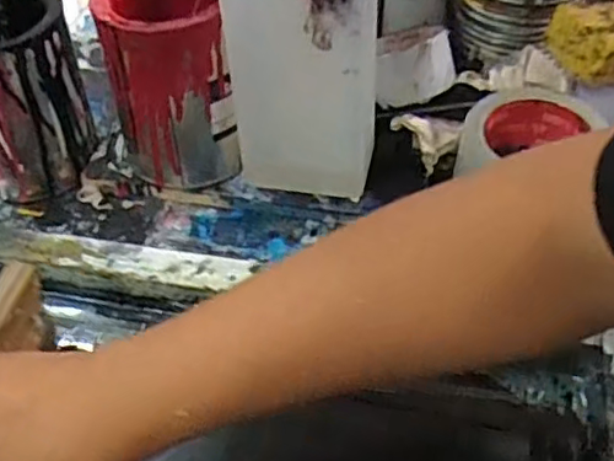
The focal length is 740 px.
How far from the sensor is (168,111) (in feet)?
1.749

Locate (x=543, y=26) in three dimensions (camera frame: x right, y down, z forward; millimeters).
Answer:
(198, -172, 634)

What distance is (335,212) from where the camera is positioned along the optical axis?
565 millimetres

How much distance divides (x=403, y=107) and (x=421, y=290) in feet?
1.038

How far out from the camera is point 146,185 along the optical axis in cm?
59.1

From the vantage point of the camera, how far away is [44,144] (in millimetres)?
572

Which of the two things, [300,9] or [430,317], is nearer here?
[430,317]

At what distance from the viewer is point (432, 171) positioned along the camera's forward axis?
56.9 cm

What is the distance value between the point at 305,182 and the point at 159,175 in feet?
0.380

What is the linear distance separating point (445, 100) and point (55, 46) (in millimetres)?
306

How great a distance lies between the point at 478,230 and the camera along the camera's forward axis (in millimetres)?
320

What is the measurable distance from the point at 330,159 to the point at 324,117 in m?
0.037

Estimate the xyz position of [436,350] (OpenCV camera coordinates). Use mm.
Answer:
(55, 51, 321)

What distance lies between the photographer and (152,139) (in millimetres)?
551

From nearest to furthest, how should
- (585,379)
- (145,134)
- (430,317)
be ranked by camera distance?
(430,317) → (585,379) → (145,134)

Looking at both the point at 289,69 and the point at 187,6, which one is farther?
the point at 187,6

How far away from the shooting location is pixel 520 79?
1.944ft

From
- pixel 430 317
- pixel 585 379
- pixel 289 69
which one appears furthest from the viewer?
pixel 289 69

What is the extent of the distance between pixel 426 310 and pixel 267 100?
253 mm

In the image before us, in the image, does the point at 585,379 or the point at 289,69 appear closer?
the point at 585,379

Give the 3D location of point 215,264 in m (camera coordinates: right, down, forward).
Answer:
(-0.061, 0.023, 0.489)

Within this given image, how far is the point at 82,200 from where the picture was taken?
1.956ft

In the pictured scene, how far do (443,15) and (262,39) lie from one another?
24.2 cm
